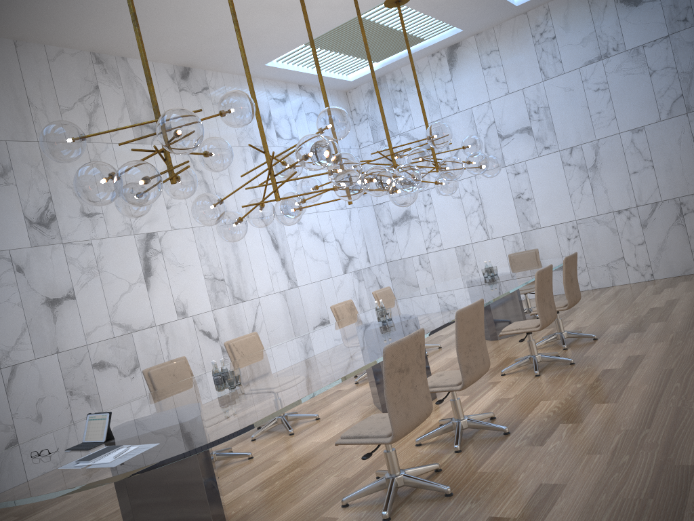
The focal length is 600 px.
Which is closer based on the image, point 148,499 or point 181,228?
point 148,499

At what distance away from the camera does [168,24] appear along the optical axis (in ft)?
25.4

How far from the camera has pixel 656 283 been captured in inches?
378

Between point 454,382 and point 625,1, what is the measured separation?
8124 millimetres

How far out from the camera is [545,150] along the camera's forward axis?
35.0 feet

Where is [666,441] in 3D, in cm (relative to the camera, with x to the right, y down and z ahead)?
(195, 110, 367)

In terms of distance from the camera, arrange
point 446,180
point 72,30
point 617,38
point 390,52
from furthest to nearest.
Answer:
1. point 390,52
2. point 617,38
3. point 72,30
4. point 446,180

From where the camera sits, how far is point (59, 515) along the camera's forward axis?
198 inches

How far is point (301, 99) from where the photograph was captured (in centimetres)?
1155

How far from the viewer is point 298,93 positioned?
1150cm

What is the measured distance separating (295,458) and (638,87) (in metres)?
8.24

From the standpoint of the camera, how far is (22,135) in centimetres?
705

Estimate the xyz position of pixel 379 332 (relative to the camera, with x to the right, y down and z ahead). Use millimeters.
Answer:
(289, 634, 5278)

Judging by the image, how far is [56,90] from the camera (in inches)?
295

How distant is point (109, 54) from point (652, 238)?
8.79 metres

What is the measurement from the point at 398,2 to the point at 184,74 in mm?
3564

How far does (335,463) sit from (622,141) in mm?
7870

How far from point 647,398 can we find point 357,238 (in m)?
8.08

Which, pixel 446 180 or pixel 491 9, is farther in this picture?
pixel 491 9

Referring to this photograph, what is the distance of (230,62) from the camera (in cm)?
955

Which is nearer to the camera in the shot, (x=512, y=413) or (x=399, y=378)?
(x=399, y=378)

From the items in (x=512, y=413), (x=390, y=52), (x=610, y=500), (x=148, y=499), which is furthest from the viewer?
(x=390, y=52)

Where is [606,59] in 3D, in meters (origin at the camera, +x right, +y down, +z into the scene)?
(4.28, -3.32, 9.92)
